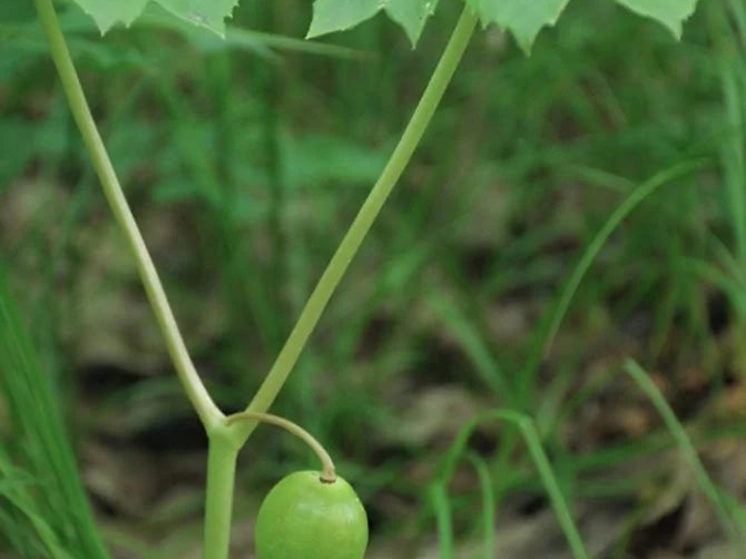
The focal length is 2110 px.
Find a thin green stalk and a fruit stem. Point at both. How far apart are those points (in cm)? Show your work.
Thin green stalk: pixel (111, 186), depth ~ 64.4 cm
Fruit stem: pixel (296, 434), depth ~ 62.7 cm
Difference across the image ~ 9.4 cm
Depth difference = 64.4 - 62.7 = 1.7 cm
Total distance = sqrt(difference across the image**2 + depth difference**2) = sqrt(9.4**2 + 1.7**2) = 9.6 cm
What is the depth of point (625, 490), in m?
1.015
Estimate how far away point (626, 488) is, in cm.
101.2
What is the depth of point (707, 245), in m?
1.119
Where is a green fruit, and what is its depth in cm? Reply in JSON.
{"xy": [311, 533], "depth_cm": 62.3}
